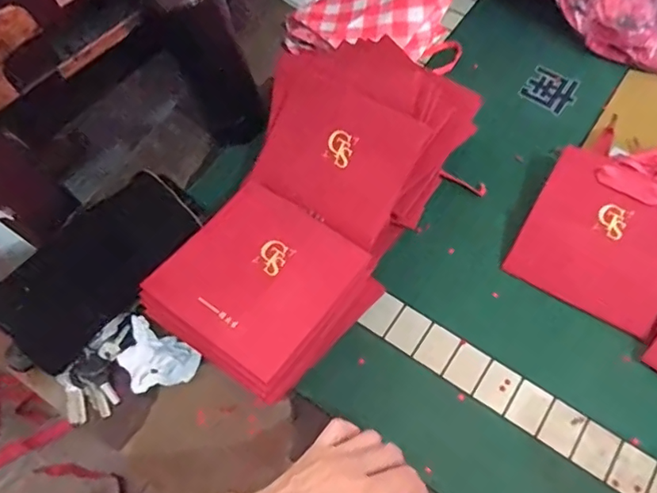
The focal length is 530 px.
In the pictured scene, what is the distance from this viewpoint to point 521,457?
16.94 inches

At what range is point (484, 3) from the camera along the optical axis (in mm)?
642

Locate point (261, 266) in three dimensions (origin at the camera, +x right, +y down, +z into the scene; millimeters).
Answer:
(-57, 17, 460)

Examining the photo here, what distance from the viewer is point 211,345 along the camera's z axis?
429mm

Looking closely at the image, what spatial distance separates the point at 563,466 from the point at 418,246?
0.744ft

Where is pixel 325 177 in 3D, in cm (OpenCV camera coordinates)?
(-0.2, -6.2, 48.2)

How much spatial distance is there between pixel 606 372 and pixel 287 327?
285 millimetres

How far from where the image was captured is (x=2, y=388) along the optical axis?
99.8 centimetres

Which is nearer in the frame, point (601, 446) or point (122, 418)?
point (601, 446)

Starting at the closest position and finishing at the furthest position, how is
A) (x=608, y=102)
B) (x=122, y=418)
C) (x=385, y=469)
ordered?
(x=385, y=469) < (x=122, y=418) < (x=608, y=102)

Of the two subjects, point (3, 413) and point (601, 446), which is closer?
point (601, 446)

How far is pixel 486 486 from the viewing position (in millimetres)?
431

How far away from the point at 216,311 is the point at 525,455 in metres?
0.28

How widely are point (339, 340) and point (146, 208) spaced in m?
0.25

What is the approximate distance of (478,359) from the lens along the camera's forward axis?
1.552 ft

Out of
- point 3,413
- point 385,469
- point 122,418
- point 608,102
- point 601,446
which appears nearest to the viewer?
point 385,469

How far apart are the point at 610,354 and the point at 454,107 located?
0.866 ft

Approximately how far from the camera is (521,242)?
1.642ft

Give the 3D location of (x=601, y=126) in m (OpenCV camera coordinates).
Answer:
(0.297, -0.131, 0.562)

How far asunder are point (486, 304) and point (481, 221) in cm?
8.7

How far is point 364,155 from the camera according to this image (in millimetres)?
478

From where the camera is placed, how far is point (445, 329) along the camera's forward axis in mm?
486
